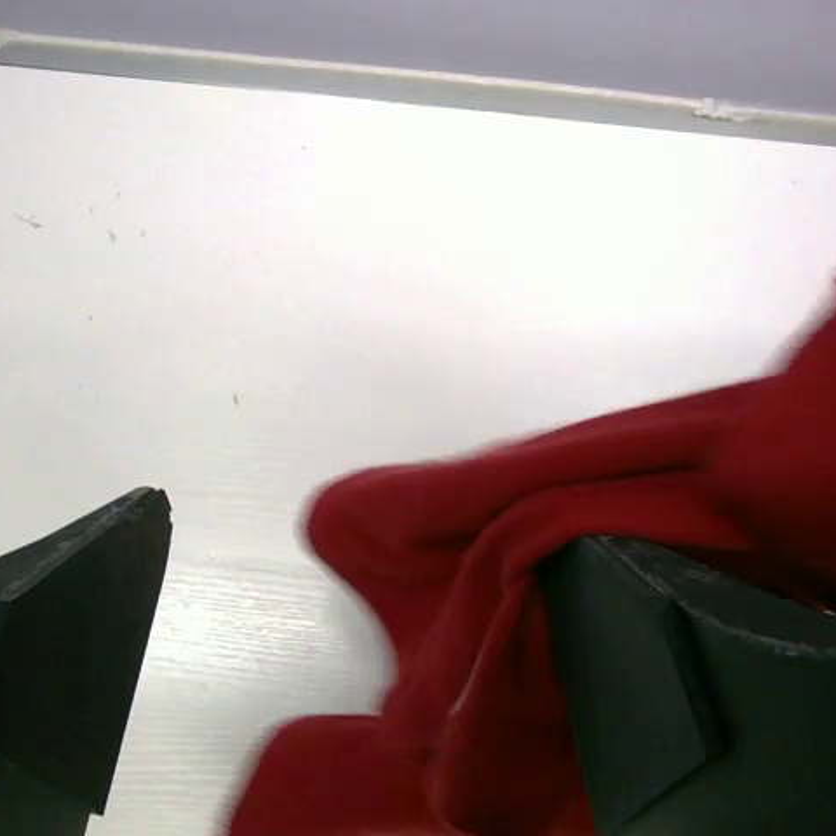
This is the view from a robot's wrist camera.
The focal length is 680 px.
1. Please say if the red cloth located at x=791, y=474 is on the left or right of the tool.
Right, judging by the image.
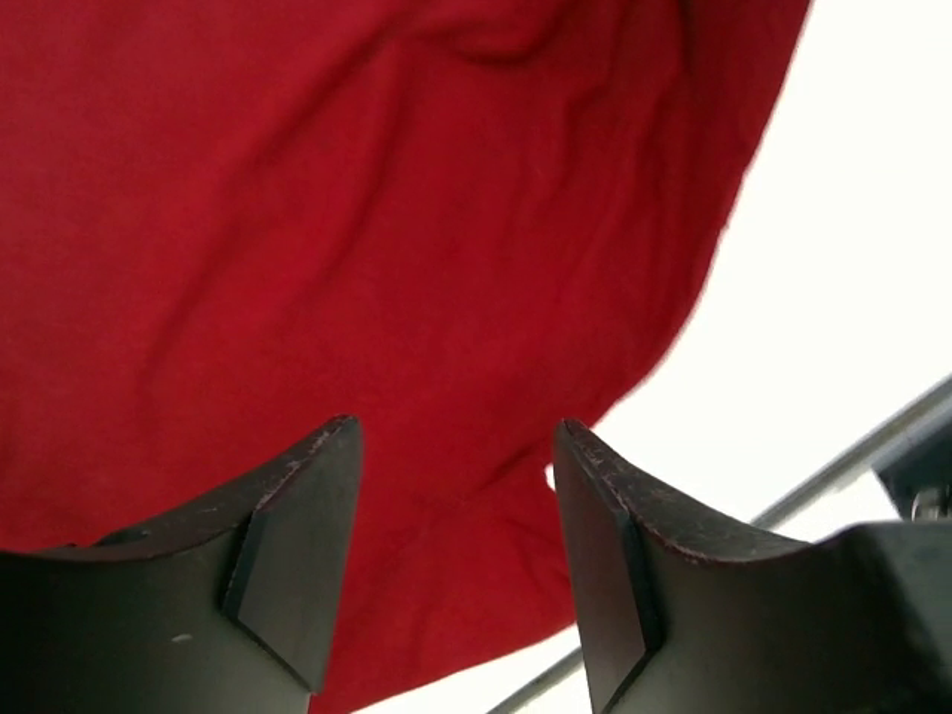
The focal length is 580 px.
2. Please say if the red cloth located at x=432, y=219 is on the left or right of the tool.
Left, judging by the image.
